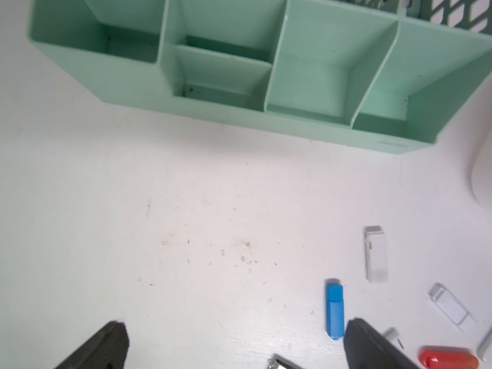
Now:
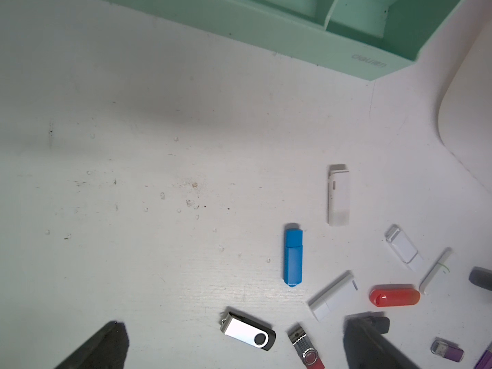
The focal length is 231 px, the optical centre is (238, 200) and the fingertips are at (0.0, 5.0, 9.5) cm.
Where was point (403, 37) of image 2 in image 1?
[423, 123]
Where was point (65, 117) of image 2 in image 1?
[158, 195]
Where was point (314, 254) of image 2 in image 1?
[355, 308]
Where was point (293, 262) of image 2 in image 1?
[335, 315]
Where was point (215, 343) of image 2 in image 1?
out of view
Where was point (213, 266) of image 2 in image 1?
[262, 314]
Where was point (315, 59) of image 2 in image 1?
[346, 143]
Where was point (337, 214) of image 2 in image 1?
[376, 271]
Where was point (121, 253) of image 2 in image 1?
[189, 298]
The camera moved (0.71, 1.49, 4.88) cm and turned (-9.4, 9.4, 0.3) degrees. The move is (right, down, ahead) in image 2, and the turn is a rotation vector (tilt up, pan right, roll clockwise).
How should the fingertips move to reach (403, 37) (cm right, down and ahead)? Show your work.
Match in image 1: (423, 123)
Lens distortion: small, but non-square pixels can throw off triangulation
Depth ≈ 18.9 cm
Right of the camera ≈ 13.5 cm
Down from the camera ≈ -12.5 cm
From the fingertips = (right, down, depth) - fingertips = (13.5, -12.5, 18.9) - (0.0, 5.0, 9.5) = (13.5, -17.5, 9.4) cm
Between the fingers? no
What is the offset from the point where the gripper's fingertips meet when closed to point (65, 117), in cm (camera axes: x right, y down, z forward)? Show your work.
Match in image 1: (158, 195)
Lens distortion: small
Without the rotation = (158, 195) rotated by (9.4, -9.4, -0.3) degrees = (110, 155)
Disparity in x = 110 - 65 = 45 px
Pixels from centre = 110 - 238 = -128 px
Depth = (focal length × move right - pixels from centre × move ahead) / disparity = (231 × 0.71 - (-128) × 4.88) / 45 = (164.01 - (-624.64)) / 45 = 788.65 / 45 = 17.5 cm
Right of the camera ≈ -13.1 cm
Down from the camera ≈ -5.9 cm
From the fingertips = (right, down, depth) - fingertips = (-13.1, -5.9, 17.5) - (0.0, 5.0, 9.5) = (-13.1, -10.9, 8.0) cm
Between the fingers? no
